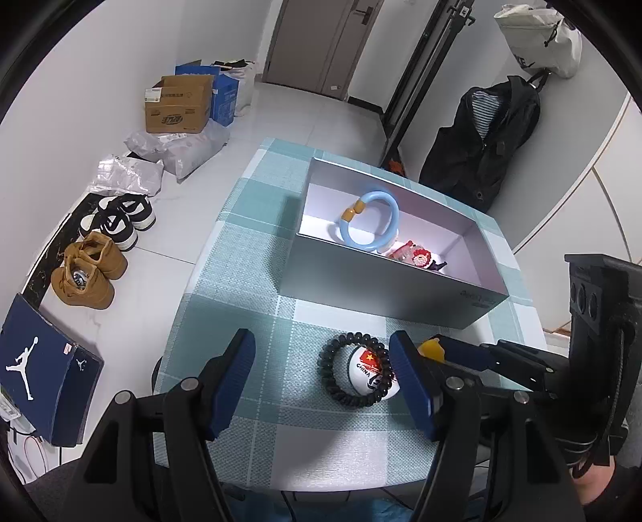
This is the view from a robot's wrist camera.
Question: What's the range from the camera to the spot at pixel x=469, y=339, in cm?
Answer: ~20.8 cm

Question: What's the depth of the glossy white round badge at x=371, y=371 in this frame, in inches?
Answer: ~6.3 in

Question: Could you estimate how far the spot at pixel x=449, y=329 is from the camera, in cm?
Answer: ~20.8 cm

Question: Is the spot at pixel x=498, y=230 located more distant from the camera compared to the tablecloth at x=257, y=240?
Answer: yes

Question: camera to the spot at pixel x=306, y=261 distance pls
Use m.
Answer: ~0.148 m

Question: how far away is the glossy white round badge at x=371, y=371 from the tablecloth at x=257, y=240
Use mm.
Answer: ~138 mm

